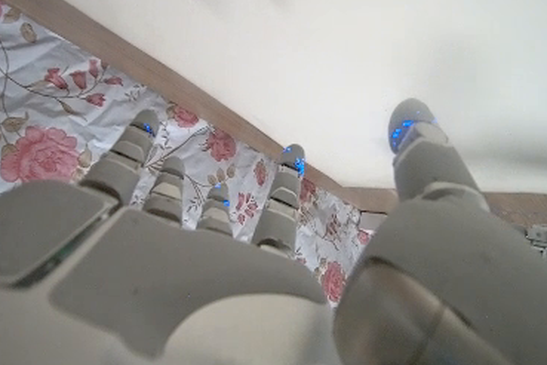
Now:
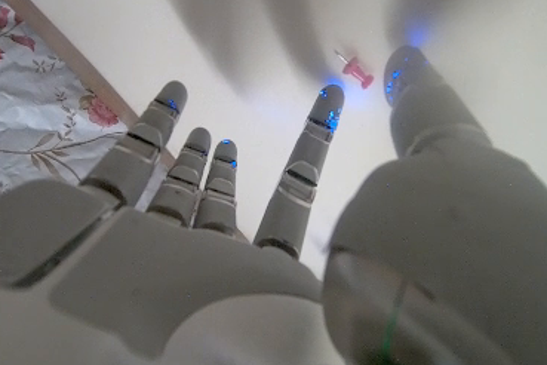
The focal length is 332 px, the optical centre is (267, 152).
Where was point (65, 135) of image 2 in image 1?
[165, 145]
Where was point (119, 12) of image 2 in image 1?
[197, 8]
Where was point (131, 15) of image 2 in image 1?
[207, 5]
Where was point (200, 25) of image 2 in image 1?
out of view
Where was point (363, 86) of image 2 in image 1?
out of view
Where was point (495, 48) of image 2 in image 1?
out of view
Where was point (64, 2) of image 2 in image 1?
[150, 24]
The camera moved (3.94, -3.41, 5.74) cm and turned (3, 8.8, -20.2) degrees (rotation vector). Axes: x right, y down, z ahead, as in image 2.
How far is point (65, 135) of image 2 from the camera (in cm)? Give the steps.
Match in image 1: (165, 145)
Lens distortion: small
Corrected for the turn = (165, 145) rotated by (-3, -8.8, 20.2) degrees = (114, 116)
Parallax in x = 114 - 65 = 49 px
Pixels from centre = 114 - 267 = -153 px
Depth = (focal length × move right - pixels from centre × move ahead) / parallax = (332 × 3.94 - (-153) × 5.74) / 49 = (1308.08 - (-878.22)) / 49 = 2186.3 / 49 = 44.6 cm
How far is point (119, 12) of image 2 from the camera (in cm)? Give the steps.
Match in image 1: (197, 8)
Lens distortion: small, but non-square pixels can throw off triangulation
Estimated depth ≈ 23.3 cm
